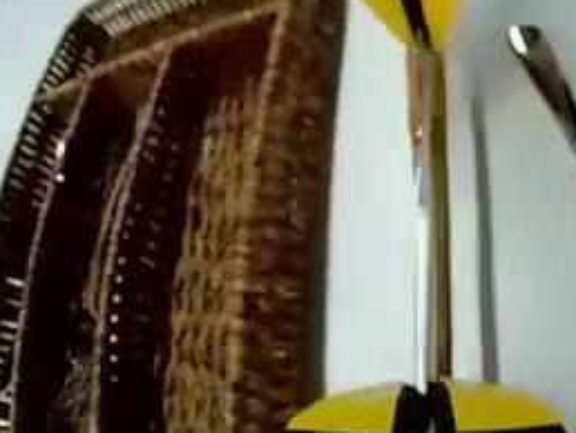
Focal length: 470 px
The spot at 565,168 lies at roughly 17.0 cm from the camera.
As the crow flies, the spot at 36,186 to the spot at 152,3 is 17.1 cm.
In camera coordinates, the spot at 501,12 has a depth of 21.4 cm.
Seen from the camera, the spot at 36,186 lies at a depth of 33.9 cm.
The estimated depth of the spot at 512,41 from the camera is 20.4 cm.
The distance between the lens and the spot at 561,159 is 17.3 cm.
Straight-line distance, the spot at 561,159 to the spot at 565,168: 0.5 cm.
